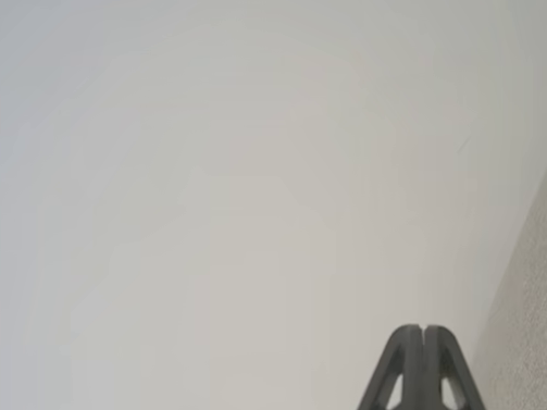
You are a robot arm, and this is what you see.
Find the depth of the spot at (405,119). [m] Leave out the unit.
0.526
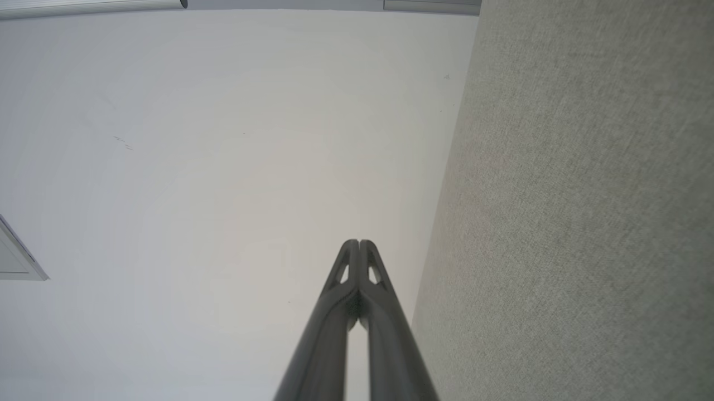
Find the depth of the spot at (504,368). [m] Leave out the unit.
0.214
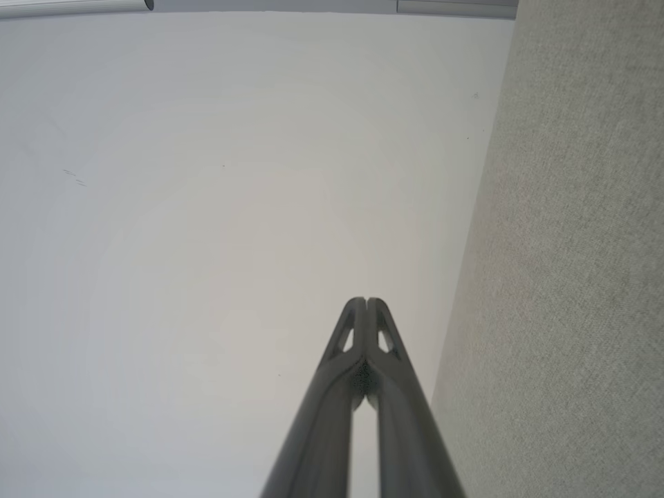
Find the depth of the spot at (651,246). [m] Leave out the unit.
0.129
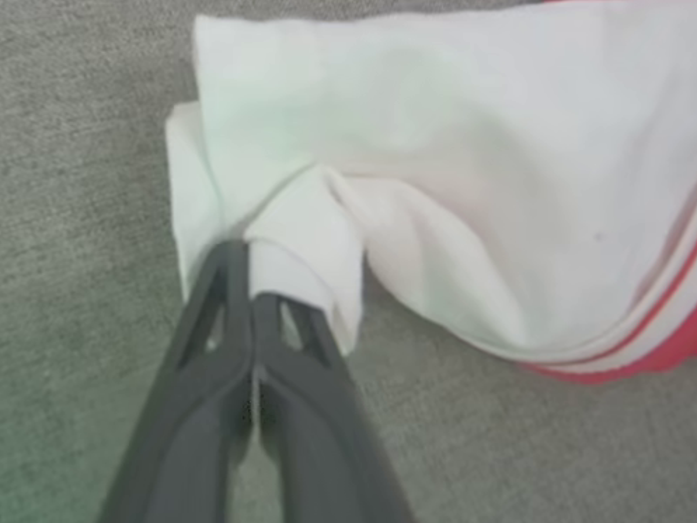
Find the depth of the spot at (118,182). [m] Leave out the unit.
0.128
